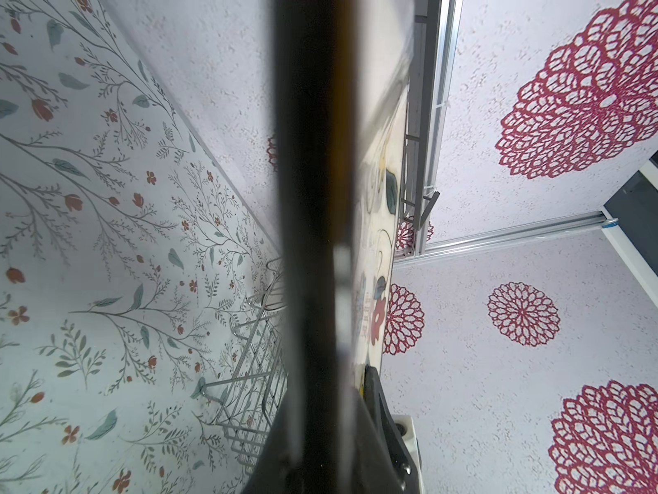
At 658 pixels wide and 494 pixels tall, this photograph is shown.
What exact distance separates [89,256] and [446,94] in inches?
20.69

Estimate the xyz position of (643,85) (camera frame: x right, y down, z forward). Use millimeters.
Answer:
(568, -272, 518)

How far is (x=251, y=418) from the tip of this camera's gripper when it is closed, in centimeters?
45.8

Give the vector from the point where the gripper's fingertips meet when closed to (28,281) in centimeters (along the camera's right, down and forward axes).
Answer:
(-21.8, -2.7, 10.2)

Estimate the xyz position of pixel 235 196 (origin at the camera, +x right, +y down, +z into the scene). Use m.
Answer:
(-0.196, -0.098, 0.565)

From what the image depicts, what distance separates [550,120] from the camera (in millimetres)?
564

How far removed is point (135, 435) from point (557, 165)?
90.3 cm

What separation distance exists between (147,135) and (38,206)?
170mm

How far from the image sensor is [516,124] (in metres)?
0.564

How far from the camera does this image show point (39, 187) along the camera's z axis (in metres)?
0.215

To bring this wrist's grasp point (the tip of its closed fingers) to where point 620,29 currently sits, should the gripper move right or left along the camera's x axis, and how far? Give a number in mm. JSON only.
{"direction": "right", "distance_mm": 452}

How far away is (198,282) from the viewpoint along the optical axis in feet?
1.290

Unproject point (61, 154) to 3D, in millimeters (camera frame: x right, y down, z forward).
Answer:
(-236, -77, 236)

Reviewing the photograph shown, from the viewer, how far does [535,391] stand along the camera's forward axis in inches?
27.66

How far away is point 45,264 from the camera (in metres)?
0.210

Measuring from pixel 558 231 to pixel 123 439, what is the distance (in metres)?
1.095

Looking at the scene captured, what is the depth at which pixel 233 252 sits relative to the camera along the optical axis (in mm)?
519

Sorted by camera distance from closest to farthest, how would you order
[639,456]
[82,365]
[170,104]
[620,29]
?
[82,365]
[170,104]
[620,29]
[639,456]

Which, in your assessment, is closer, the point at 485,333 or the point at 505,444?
the point at 505,444

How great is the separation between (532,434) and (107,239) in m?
0.905

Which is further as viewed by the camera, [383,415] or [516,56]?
[516,56]

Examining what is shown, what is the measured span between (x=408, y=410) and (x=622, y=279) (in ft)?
2.203

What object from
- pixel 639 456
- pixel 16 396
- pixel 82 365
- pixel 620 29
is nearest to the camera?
pixel 16 396

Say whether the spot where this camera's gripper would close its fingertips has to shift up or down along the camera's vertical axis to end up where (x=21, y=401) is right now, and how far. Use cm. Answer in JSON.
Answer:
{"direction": "down", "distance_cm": 4.8}

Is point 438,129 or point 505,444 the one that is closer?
point 438,129

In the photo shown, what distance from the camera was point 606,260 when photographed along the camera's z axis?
2.657 feet

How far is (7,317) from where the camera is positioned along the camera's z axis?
0.182 meters
